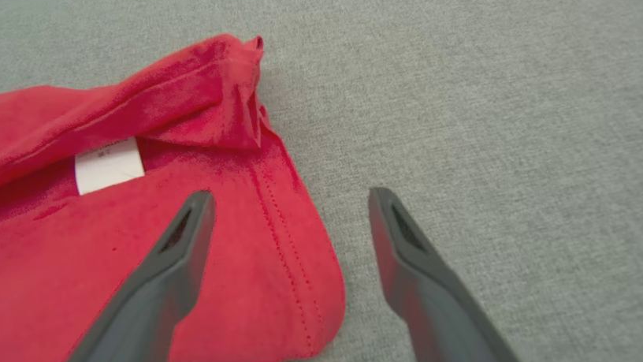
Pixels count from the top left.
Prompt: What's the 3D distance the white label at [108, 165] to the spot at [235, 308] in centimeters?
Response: ~8.3 cm

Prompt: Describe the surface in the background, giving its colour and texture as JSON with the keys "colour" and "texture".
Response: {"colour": "grey", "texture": "woven, fabric-like"}

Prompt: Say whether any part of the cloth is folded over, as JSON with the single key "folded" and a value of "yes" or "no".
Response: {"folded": "yes"}

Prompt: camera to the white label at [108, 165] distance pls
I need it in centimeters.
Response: ~15.5 cm

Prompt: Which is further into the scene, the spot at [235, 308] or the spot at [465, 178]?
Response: the spot at [465, 178]

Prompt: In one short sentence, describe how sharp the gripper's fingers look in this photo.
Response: The gripper's fingers look blurry and out of focus.

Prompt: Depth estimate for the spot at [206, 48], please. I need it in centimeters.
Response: ~12.9 cm

